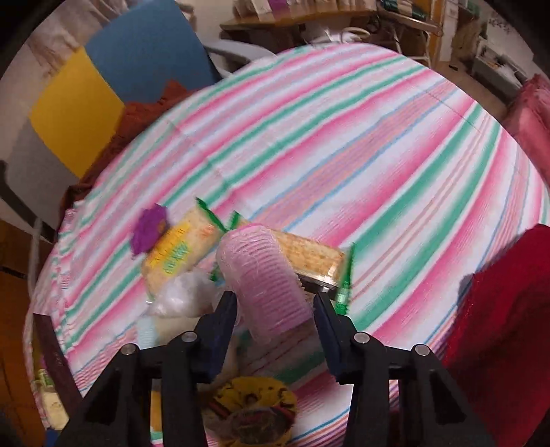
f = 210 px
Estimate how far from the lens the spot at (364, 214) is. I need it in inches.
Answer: 6.8 in
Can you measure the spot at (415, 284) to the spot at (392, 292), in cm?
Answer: 2.3 cm
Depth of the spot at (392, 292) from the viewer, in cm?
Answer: 14.6 cm
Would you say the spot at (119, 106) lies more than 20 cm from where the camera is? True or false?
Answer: True
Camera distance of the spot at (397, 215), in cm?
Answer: 16.4 cm
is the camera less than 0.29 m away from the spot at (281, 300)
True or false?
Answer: True
